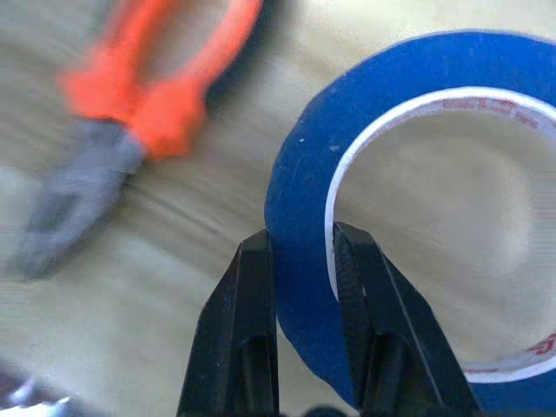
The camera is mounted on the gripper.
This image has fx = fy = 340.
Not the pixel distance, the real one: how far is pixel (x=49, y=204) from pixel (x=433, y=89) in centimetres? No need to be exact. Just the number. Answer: 12
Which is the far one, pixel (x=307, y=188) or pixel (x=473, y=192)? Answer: pixel (x=473, y=192)
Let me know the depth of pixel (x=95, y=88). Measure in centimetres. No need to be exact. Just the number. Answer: 11
